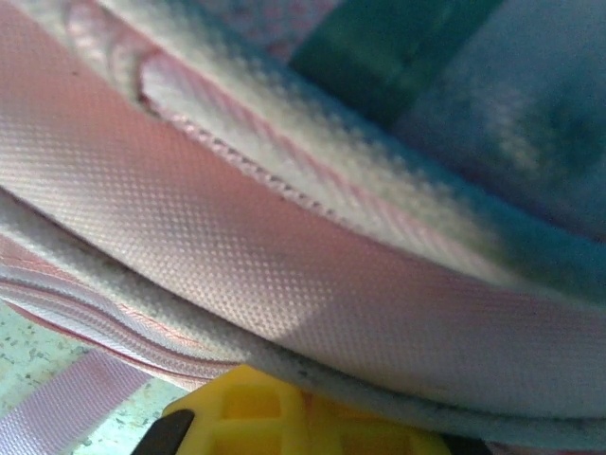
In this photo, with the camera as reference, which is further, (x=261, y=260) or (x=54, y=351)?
(x=54, y=351)

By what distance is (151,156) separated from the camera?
5.3 centimetres

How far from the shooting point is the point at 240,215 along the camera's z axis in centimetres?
5.3

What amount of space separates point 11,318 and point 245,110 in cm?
16.9

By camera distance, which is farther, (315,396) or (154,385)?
(154,385)

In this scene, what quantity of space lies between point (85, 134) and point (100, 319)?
2.36 inches

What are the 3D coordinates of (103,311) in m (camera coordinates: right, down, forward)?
(-0.051, 0.020, 0.093)

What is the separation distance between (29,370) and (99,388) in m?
0.031

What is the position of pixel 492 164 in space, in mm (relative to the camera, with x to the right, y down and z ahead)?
(26, -9, 51)

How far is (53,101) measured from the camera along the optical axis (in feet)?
0.171

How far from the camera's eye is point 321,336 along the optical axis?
0.056 m

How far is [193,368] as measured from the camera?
0.316ft

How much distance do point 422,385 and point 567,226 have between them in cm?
3.2

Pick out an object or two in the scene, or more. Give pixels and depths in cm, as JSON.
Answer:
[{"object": "pink strap", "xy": [57, 408], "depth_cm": 15.1}]

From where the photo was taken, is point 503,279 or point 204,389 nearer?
point 503,279

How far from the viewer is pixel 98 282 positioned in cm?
6.1

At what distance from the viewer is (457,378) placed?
0.185 feet

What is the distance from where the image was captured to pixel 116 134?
5.3 cm
